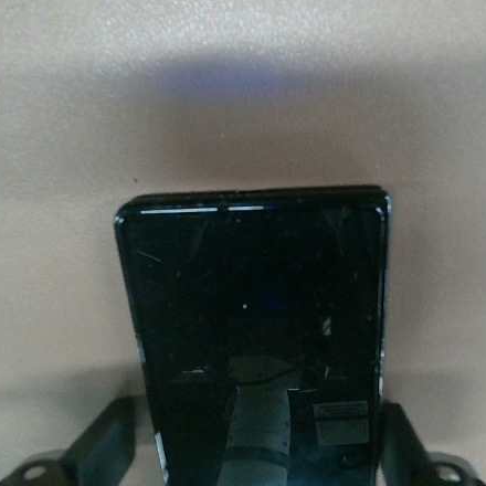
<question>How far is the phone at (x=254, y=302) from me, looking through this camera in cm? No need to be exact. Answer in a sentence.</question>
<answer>Its depth is about 11 cm.</answer>
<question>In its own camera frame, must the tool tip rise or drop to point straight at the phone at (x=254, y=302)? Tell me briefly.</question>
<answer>Up in the wrist-cam view.</answer>
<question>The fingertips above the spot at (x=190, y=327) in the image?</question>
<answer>No.</answer>
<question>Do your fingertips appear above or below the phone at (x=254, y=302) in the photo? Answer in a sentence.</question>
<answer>In the photo, the fingertips are below the phone at (x=254, y=302).</answer>
